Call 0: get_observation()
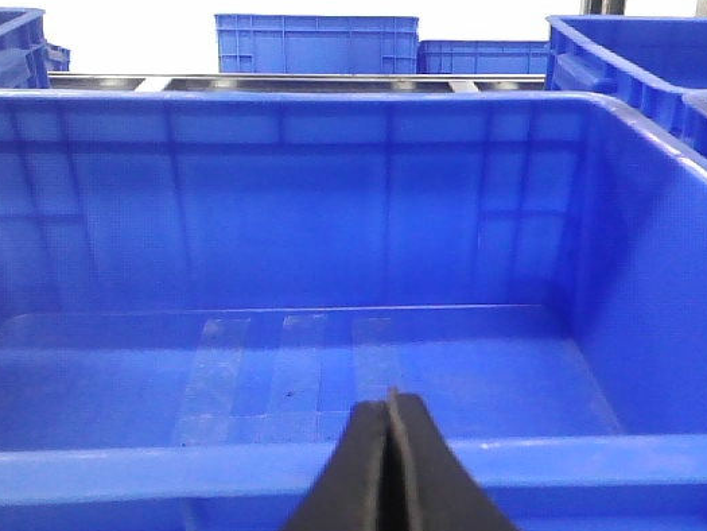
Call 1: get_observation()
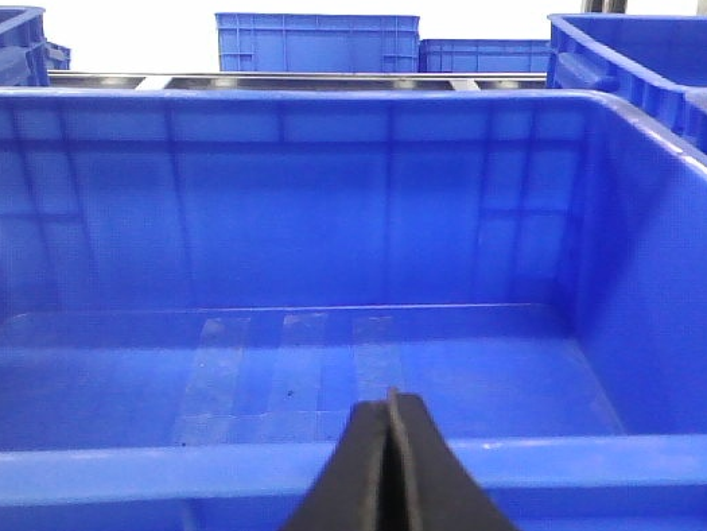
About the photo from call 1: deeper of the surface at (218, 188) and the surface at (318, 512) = The surface at (218, 188)
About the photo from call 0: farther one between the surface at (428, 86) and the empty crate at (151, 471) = The surface at (428, 86)
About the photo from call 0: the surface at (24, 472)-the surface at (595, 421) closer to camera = The surface at (24, 472)
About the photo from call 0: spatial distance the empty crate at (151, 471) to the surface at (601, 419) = 31.2 centimeters
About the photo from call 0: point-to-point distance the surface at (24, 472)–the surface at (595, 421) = 32.7 centimeters
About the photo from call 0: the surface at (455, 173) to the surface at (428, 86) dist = 69.9 centimeters
